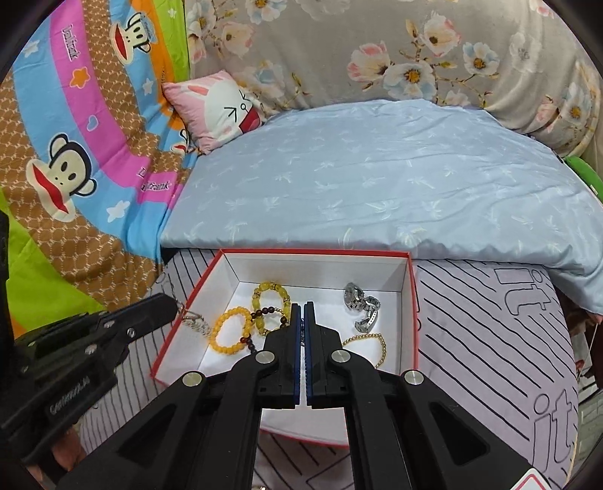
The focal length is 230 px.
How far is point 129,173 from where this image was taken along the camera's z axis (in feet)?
1.506

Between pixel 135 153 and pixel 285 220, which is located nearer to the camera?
pixel 285 220

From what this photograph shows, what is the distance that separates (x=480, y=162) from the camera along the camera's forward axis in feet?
1.303

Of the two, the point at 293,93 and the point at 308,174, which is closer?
the point at 308,174

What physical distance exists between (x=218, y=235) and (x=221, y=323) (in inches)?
5.99

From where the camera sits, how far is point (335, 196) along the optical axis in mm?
374

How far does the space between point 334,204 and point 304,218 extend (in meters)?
0.054

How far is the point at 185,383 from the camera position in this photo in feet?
0.200

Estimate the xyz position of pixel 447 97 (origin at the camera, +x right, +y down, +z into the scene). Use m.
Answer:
(0.602, -0.650, 0.668)

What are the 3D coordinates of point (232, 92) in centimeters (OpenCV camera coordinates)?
(-28.9, -66.0, 76.0)

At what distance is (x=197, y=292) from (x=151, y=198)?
0.370 meters

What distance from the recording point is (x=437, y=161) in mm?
414

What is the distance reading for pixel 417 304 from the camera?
9.58 inches

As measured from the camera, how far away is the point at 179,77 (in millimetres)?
633

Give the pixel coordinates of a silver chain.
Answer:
(196, 323)

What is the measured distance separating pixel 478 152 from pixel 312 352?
0.650 metres

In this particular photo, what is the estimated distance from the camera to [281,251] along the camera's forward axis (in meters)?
0.267

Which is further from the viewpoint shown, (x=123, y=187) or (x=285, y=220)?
(x=123, y=187)
